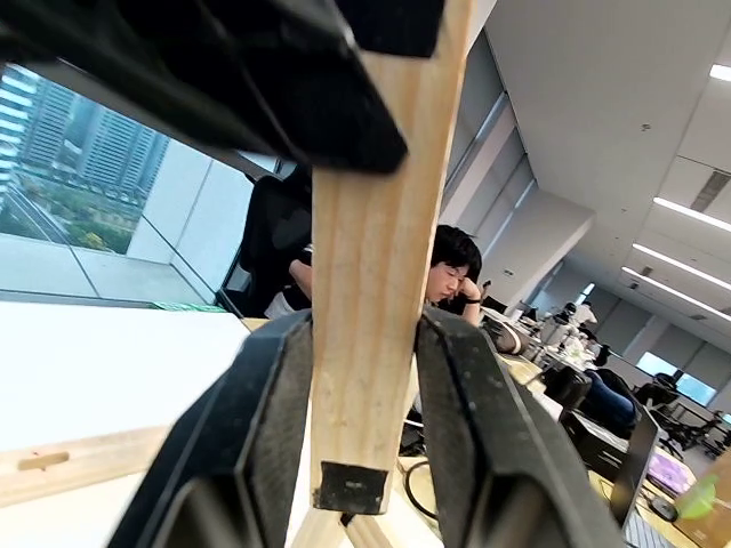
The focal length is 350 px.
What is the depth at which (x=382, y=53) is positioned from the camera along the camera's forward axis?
0.224 feet

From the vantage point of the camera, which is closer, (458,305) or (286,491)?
(286,491)

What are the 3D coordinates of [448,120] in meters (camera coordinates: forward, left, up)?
(0.075, -0.018, 0.038)

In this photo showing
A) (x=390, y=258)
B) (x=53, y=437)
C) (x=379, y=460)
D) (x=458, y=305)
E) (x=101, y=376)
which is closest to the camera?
(x=390, y=258)

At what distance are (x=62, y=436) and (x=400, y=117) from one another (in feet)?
1.30

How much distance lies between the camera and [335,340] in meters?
0.10

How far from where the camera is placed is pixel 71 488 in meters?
0.27

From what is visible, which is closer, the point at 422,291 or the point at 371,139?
the point at 371,139

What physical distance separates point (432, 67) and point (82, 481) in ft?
1.23

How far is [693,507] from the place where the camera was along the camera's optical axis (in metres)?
0.90

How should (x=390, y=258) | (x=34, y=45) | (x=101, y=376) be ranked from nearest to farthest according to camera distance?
(x=34, y=45) → (x=390, y=258) → (x=101, y=376)

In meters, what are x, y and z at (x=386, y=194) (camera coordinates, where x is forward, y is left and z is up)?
(0.083, -0.005, 0.024)

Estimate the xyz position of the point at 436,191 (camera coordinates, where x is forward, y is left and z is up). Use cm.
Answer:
(8.1, -1.7, 2.4)

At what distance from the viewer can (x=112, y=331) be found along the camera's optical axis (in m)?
0.46

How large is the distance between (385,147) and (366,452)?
9.4 centimetres

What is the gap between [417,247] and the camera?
0.09 m

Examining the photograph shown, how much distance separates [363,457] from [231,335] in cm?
54.2

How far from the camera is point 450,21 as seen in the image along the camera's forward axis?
64 mm

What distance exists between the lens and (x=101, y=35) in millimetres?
56

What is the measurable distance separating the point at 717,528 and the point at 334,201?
4.437 ft

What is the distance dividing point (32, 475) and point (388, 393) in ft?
1.02

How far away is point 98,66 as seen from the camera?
0.197 ft

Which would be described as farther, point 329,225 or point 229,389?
point 329,225
